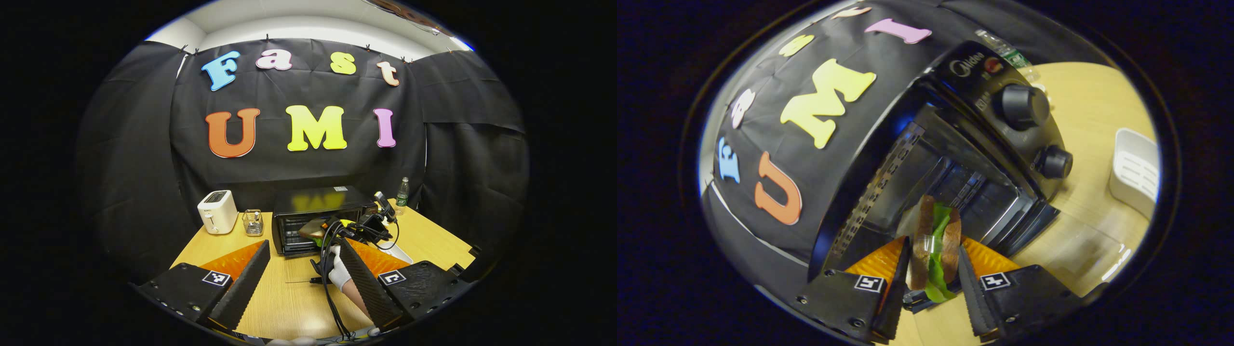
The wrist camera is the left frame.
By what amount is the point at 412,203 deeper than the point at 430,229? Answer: 45.6 cm
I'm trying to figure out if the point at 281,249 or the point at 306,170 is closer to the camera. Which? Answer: the point at 281,249
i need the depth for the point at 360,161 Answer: 83.7 cm
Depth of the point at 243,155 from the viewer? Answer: 72.9 cm
